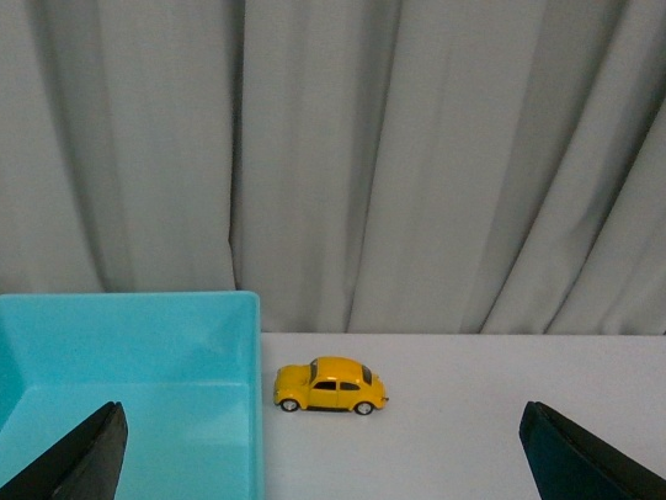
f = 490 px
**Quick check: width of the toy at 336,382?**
approx. 4.7 centimetres

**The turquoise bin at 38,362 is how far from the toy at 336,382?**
approx. 28.5 centimetres

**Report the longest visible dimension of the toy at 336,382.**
approx. 10.0 centimetres

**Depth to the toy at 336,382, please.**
approx. 44.3 centimetres

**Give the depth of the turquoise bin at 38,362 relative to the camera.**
approx. 47.2 centimetres

